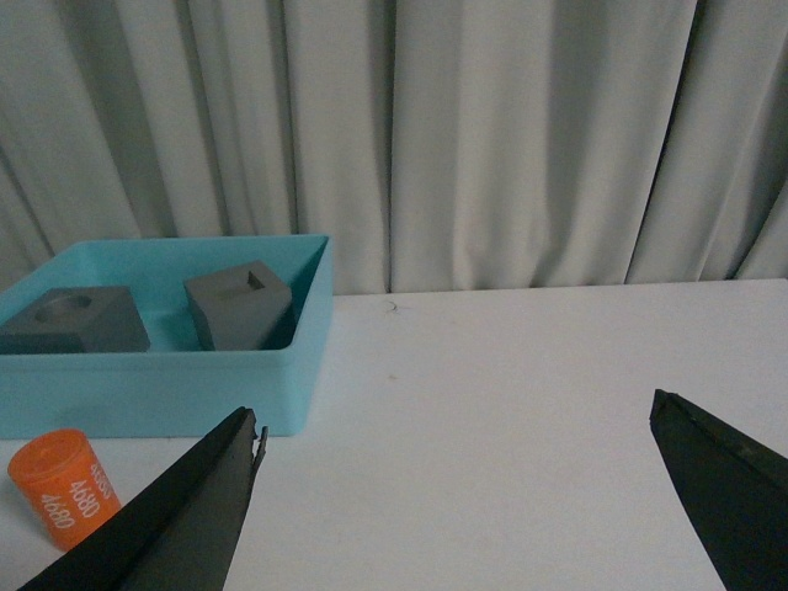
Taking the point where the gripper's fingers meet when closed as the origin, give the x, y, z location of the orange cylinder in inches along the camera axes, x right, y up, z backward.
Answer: [-9.0, -3.6, -8.6]
